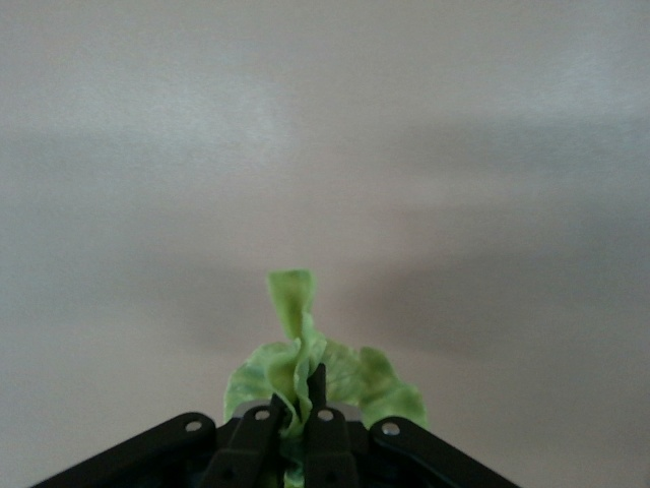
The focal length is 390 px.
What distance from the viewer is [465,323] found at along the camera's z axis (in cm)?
30.0

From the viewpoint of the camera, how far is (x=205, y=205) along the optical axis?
0.290 meters

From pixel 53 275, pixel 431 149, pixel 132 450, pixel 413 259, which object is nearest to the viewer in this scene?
pixel 132 450

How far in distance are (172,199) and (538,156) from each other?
261 mm

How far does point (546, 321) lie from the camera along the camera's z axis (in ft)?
0.969

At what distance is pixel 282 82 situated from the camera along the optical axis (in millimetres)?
264

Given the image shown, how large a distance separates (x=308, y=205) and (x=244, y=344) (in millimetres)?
125

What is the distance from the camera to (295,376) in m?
0.141

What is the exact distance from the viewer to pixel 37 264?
0.313 m

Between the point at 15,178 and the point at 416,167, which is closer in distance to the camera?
the point at 416,167

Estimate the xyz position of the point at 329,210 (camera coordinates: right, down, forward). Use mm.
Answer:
(1, -27, 284)

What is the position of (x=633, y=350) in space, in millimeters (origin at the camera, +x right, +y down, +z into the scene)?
(232, 77, 297)

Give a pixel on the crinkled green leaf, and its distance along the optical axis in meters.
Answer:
[304, 377], 0.140 meters

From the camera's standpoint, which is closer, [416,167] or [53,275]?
[416,167]

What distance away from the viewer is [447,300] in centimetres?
29.6

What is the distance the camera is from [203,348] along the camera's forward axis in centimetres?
32.2

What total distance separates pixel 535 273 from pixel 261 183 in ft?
0.689

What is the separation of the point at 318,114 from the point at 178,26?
0.109 metres
